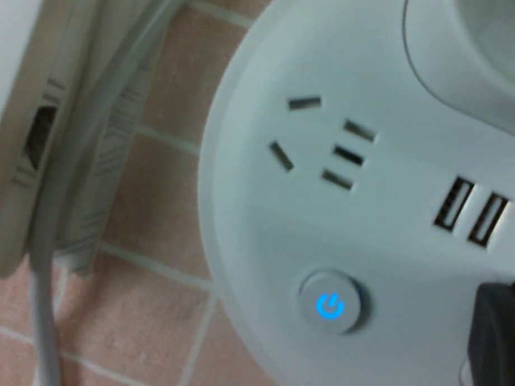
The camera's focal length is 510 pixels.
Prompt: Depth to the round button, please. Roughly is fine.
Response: It's 12 centimeters away.

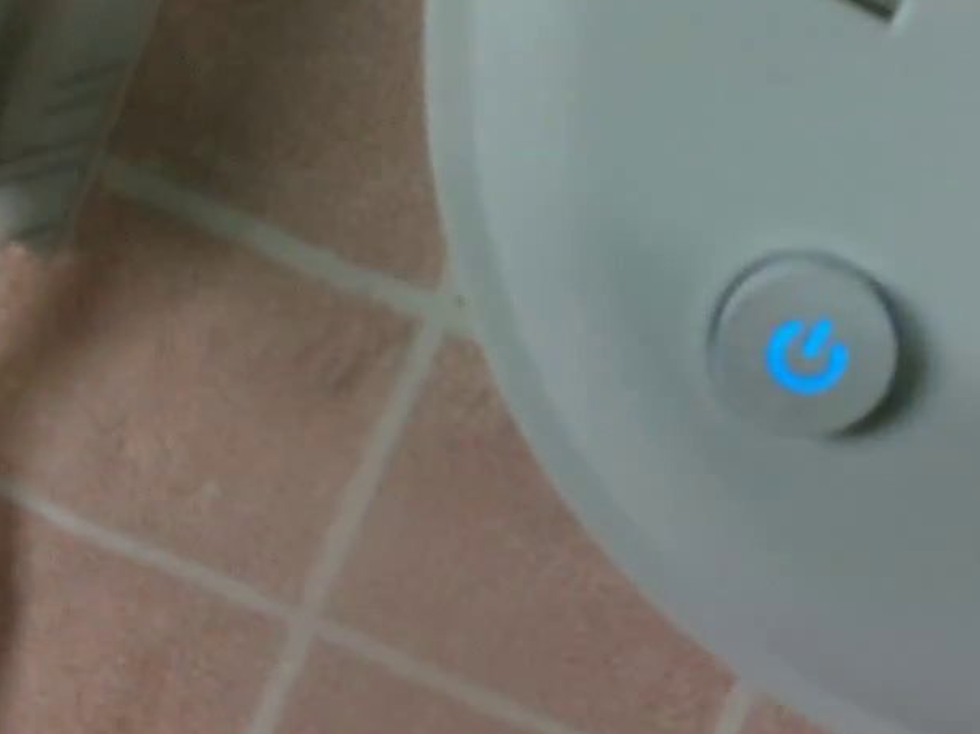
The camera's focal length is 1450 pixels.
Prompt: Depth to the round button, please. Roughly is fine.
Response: It's 12 centimeters away.

